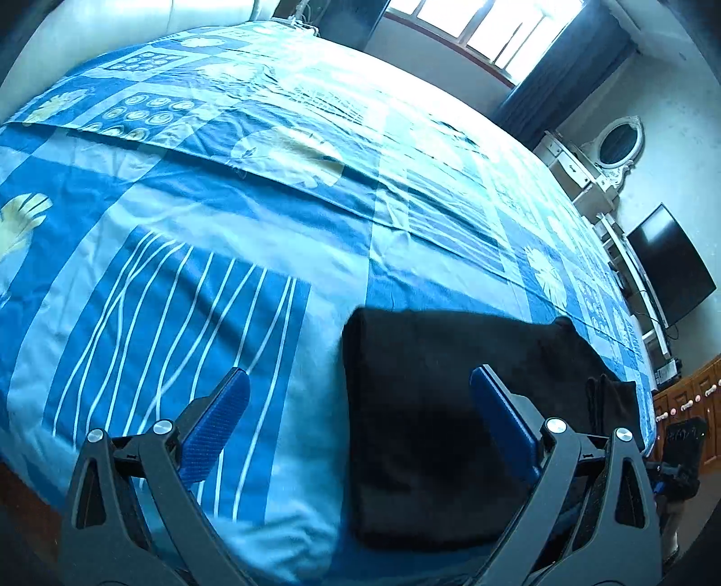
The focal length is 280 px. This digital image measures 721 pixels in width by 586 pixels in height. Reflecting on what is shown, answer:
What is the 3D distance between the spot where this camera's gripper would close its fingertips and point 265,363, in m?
0.061

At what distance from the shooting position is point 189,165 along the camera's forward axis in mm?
208

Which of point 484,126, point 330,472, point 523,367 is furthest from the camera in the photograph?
point 484,126

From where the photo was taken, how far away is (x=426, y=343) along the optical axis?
171 mm

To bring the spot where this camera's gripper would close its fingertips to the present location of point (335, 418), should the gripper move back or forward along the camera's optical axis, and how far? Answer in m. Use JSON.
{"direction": "forward", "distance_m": 0.022}

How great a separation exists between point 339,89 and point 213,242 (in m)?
0.501

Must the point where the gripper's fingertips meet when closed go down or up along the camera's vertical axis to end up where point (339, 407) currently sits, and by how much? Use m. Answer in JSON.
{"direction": "down", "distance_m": 0.035}

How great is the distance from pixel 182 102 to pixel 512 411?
46.2 centimetres

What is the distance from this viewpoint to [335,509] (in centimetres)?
12.0

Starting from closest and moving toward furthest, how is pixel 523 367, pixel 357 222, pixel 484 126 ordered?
pixel 523 367 < pixel 357 222 < pixel 484 126

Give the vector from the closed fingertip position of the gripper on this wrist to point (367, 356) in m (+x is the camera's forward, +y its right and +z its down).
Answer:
(0.016, 0.004, 0.000)

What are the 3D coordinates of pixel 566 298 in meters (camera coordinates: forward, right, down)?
(0.394, 0.366, 0.012)

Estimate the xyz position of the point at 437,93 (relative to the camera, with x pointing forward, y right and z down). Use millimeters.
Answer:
(986, 350, -895)

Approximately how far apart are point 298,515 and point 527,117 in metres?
3.563

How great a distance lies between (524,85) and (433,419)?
135.37 inches

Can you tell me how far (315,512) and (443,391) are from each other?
104 mm

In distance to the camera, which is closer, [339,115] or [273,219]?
[273,219]

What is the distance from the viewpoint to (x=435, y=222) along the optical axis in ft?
1.022

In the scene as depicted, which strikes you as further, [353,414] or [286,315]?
[286,315]

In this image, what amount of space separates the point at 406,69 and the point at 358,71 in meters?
2.382

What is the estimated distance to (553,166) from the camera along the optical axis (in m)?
2.163

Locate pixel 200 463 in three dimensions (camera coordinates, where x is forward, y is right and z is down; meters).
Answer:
(0.064, -0.050, 0.053)

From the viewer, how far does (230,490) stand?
10.4 cm

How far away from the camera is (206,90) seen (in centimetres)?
29.5

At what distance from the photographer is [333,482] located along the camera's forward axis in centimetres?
12.9

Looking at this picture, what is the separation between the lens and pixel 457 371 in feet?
0.551

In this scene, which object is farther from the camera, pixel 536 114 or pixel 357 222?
pixel 536 114
